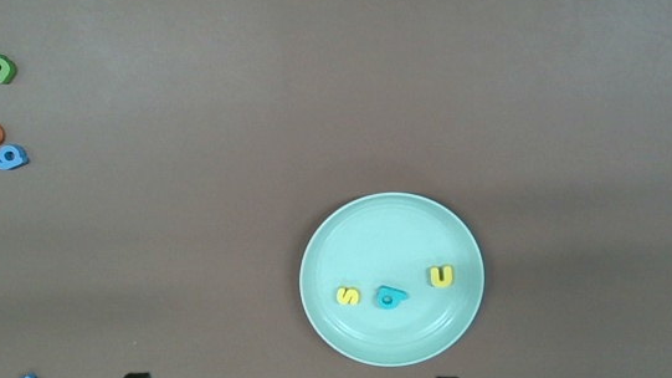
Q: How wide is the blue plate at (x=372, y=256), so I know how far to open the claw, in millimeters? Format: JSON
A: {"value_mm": 197}
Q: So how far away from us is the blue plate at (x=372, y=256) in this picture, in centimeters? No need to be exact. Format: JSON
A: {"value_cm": 53}
